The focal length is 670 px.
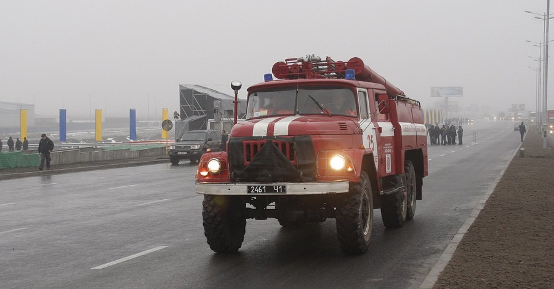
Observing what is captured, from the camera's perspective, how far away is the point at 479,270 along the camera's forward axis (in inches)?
295

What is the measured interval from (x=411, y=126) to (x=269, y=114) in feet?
12.6

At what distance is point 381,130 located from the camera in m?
10.6

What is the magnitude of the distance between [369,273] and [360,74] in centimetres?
422

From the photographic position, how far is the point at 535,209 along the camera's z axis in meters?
13.2

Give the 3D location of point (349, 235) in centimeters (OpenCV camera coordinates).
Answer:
(95, 118, 870)

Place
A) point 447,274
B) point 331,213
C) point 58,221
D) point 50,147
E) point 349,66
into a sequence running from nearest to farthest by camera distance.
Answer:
point 447,274 → point 331,213 → point 349,66 → point 58,221 → point 50,147

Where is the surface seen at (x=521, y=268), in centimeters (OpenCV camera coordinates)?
(280, 142, 765)

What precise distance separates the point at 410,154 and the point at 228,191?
5.55 m

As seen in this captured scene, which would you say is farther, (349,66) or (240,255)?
(349,66)

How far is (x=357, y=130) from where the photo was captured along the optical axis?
30.8 feet

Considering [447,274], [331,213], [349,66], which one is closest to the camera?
[447,274]

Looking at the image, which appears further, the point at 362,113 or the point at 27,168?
the point at 27,168

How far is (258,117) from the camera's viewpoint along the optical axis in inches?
396

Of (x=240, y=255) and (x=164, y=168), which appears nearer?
(x=240, y=255)

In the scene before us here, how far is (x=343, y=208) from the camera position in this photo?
8719 millimetres

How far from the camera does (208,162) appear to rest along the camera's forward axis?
29.8 ft

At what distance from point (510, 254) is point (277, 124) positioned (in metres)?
3.43

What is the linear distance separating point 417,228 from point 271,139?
14.1ft

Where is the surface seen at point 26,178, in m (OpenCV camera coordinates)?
(-10.12, 1.38, 27.05)

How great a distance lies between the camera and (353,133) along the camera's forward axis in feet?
30.1

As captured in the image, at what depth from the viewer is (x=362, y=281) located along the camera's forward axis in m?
7.46

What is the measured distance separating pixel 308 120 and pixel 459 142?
56.6 m
